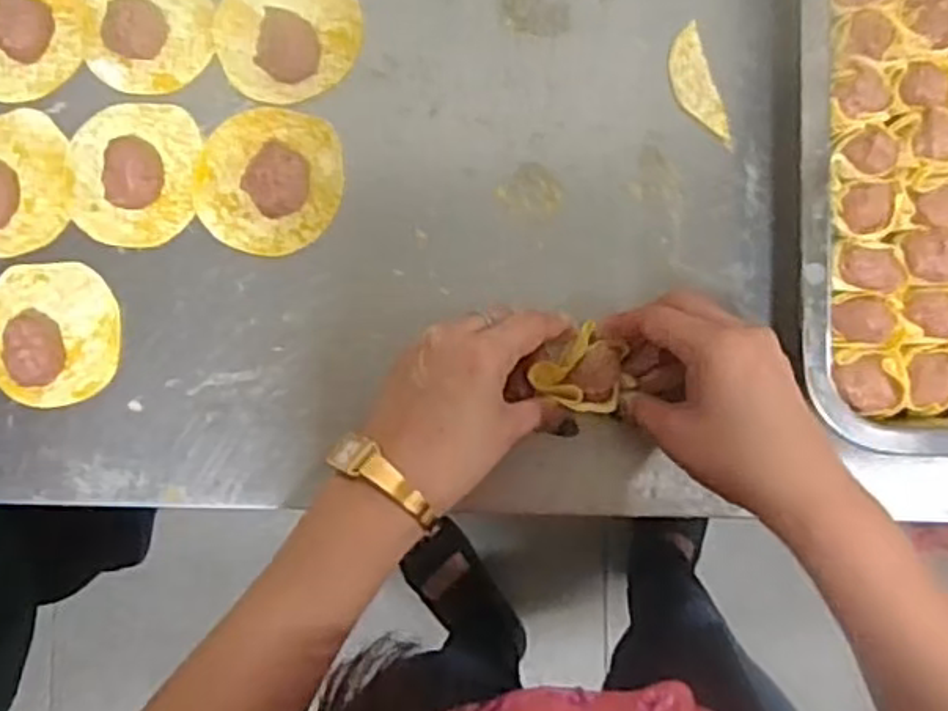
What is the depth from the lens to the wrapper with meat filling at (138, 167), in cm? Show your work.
Opposite edges: (137, 103), (137, 250)
Physical size parallel to the image plane ≈ 8.3 cm
Size in the image = 250 - 103 = 147 px
Focal length ≈ 890 px
Distance = focal length × physical size / size in the image = 890 × 8.3 / 147 = 50.3 cm
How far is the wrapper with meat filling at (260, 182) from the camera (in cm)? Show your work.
Opposite edges: (270, 106), (270, 258)
Physical size parallel to the image plane ≈ 8.4 cm
Size in the image = 258 - 106 = 152 px
Distance = focal length × physical size / size in the image = 890 × 8.4 / 152 = 49.2 cm
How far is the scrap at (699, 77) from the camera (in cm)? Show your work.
Opposite edges: (686, 24), (730, 147)
Physical size parallel to the image plane ≈ 7.0 cm
Size in the image = √((730 - 686)² + (147 - 24)²) = 131 px
Distance = focal length × physical size / size in the image = 890 × 7.0 / 131 = 47.6 cm
